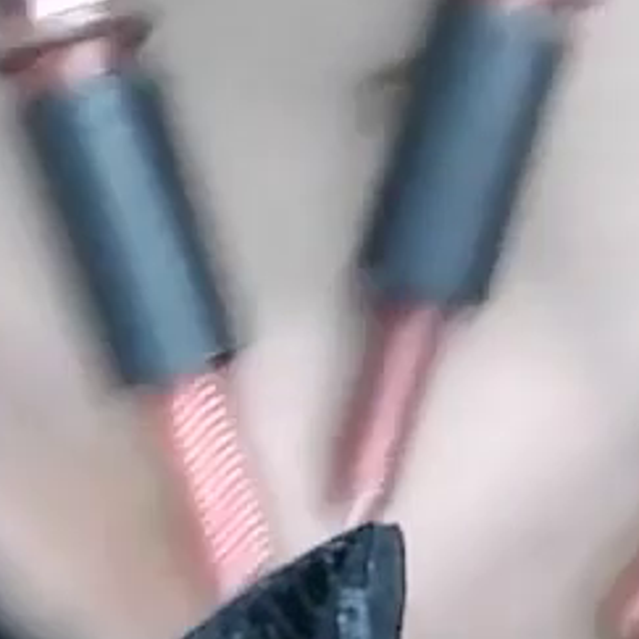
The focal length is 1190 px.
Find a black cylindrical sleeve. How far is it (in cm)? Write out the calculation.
Location: (103, 143)
Edges: (82, 80), (180, 374)
Span in pixels = sqrt((180 - 82)**2 + (374 - 80)**2) = 310 px
True span ~ 4.0 cm
Depth = focal length * true span / span in pixels = 1190 * 4.0 / 310 = 15.4 cm
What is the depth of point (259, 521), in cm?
16.8
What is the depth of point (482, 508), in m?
0.172
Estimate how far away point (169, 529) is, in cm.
16.8
